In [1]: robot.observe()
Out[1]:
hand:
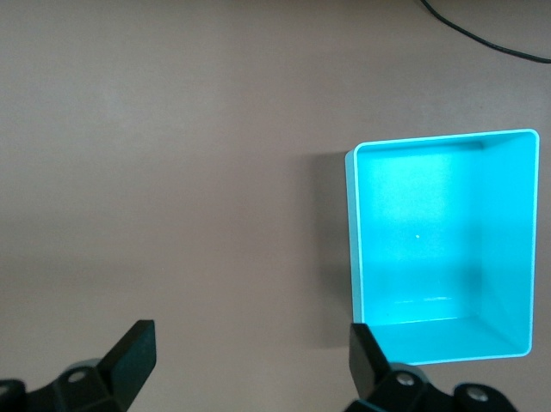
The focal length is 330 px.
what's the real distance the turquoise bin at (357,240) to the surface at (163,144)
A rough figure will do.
~0.33 m

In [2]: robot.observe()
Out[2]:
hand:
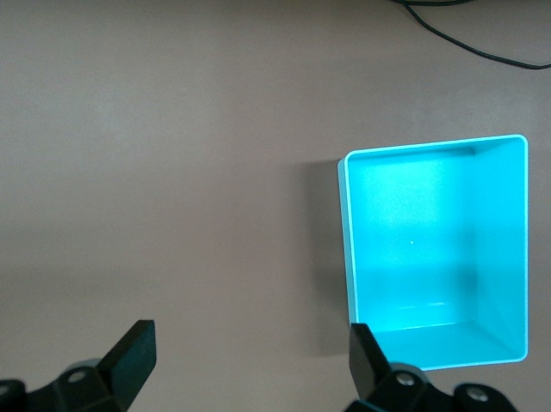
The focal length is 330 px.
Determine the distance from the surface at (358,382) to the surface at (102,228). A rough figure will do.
~0.52 m

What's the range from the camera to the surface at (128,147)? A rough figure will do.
~0.53 m

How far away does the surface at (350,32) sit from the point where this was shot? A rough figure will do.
~0.51 m

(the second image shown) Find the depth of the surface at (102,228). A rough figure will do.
~0.54 m

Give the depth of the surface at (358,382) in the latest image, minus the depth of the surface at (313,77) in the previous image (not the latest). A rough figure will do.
-0.38 m

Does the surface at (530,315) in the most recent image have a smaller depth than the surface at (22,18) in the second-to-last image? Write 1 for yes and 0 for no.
0

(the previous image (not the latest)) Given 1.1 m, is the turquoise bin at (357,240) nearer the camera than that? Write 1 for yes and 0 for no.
1

